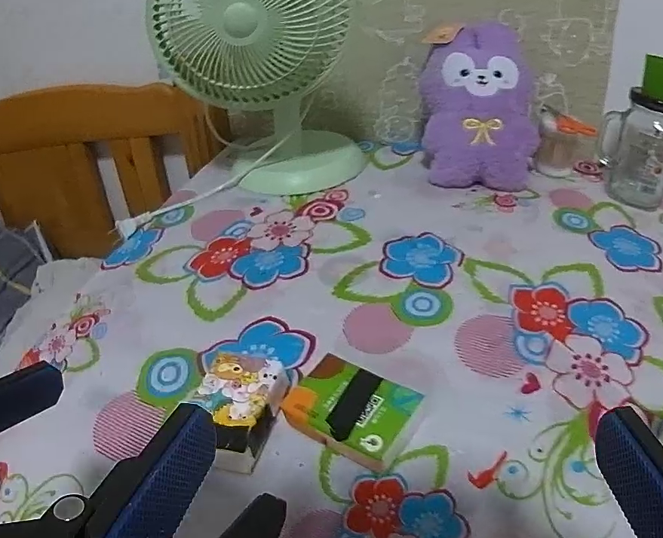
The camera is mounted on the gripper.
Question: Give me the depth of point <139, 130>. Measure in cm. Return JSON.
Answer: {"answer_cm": 71.5}

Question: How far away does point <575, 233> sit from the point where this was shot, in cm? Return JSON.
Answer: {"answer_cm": 44.0}

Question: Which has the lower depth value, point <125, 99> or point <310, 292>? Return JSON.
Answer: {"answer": "point <310, 292>"}

